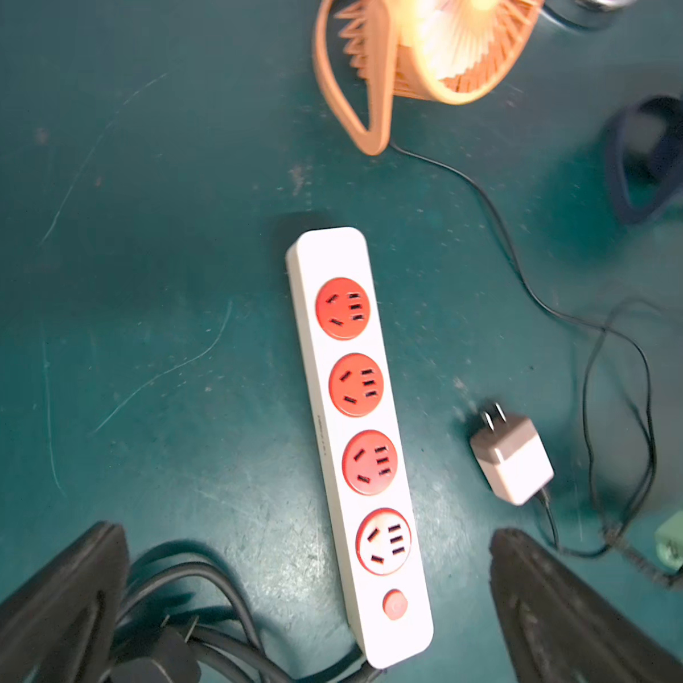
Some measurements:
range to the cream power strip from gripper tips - 138 millimetres.
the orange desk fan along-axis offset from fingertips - 201 millimetres.
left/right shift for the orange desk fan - 74 millimetres right.
